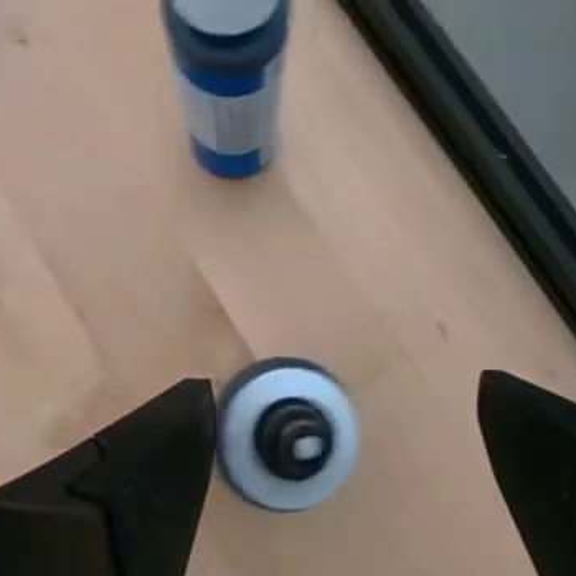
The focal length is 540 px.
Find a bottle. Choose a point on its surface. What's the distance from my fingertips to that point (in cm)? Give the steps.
Where the fingertips would meet: pixel (348, 390), depth ≈ 10.9 cm
Bottle: pixel (226, 33), depth ≈ 13.2 cm
Ahead = object depth - fingertip depth = 13.2 - 10.9 = 2.3 cm
Right of the fingertips ≈ -2.8 cm
Down from the fingertips ≈ -8.4 cm
Distance = sqrt(ahead^2 + right^2 + down^2) = sqrt(2.3^2 + (-2.8)^2 + (-8.4)^2) = 9.1 cm
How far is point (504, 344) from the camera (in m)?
0.205
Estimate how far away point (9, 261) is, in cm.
19.2
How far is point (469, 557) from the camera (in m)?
0.188
